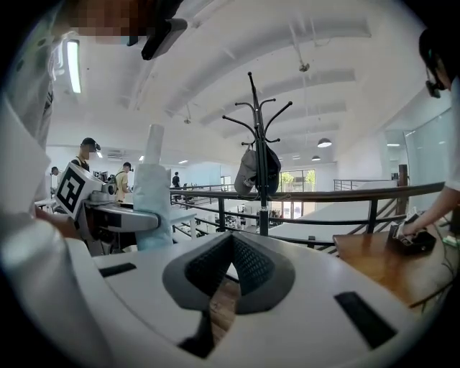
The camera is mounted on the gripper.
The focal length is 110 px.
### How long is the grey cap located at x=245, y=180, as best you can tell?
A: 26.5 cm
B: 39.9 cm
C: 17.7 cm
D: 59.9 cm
A: 26.5 cm

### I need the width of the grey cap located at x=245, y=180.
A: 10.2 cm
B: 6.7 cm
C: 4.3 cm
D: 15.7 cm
A: 10.2 cm

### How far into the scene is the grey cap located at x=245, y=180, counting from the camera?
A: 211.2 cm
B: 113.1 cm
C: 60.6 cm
C: 60.6 cm

